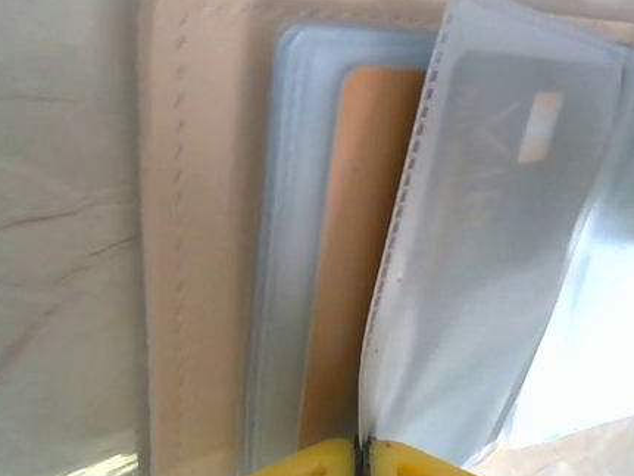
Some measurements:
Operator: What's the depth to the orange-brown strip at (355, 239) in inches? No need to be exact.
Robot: 3 inches from the camera.
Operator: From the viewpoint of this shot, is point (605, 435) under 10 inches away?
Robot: Yes
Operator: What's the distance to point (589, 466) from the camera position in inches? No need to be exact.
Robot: Roughly 8 inches.
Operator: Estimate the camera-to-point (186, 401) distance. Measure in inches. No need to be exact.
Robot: 3 inches, roughly.
